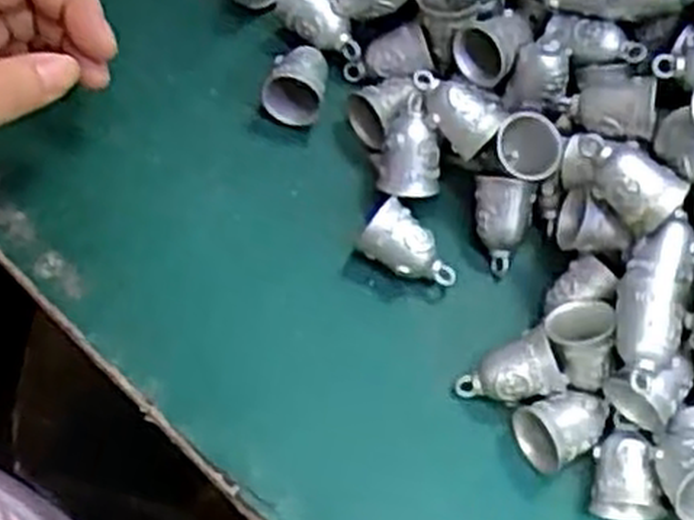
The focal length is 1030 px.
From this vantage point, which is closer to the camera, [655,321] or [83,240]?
[655,321]

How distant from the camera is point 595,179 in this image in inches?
13.99

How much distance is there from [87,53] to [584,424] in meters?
0.224

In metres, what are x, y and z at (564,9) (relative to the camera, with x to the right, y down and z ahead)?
(0.083, -0.096, 0.388)

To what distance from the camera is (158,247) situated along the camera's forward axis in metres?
0.393

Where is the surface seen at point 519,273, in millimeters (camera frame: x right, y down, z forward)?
(66, 5, 394)

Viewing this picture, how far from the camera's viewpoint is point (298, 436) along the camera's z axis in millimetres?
370

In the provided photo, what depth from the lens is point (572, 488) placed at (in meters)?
0.363

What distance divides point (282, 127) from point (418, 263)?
0.271 ft

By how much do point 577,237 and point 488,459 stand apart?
86mm

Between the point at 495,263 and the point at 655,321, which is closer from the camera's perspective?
the point at 655,321

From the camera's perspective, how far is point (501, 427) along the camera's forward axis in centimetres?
37.2

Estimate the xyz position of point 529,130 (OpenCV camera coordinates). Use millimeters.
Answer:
(68, -49, 383)

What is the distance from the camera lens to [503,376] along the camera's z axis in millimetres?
361

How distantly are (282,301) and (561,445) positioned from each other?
115mm

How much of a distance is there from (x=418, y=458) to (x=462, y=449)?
0.63 inches

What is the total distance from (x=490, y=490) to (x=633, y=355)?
0.234ft

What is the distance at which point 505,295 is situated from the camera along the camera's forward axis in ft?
1.284

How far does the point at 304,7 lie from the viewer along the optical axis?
0.415 m

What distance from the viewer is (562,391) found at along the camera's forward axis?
1.191ft

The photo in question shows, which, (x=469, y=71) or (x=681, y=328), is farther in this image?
(x=469, y=71)
